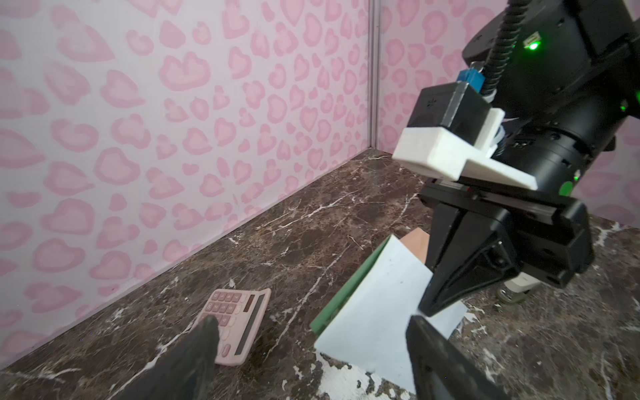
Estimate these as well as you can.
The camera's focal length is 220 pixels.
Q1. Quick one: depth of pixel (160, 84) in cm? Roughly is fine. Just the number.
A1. 46

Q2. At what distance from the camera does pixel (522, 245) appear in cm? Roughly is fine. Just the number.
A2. 16

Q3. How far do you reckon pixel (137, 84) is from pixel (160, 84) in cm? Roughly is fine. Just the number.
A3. 4

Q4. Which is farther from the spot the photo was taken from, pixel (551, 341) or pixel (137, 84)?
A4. pixel (137, 84)

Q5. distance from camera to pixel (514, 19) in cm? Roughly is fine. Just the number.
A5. 12

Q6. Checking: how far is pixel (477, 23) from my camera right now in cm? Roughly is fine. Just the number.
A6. 56

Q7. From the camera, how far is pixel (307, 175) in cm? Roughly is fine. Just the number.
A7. 79

